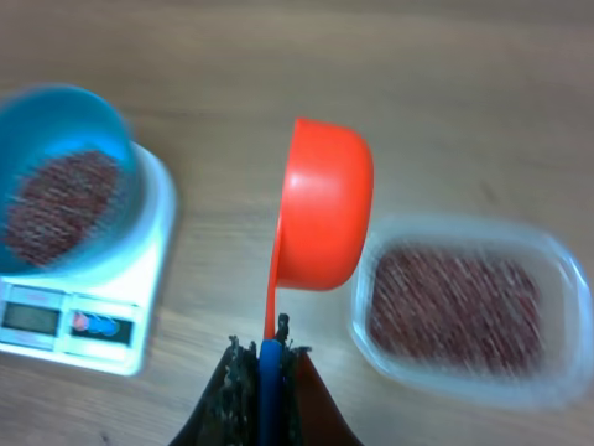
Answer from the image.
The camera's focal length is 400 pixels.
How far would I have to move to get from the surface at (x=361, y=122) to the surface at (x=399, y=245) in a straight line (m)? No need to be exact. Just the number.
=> 0.15
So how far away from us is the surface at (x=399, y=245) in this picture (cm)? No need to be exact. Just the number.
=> 33
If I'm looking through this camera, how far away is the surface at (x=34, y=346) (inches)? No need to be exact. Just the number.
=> 14
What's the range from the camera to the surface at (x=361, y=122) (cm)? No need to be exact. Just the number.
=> 42
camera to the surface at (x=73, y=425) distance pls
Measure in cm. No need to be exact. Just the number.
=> 35
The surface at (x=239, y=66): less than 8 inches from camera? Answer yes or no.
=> No
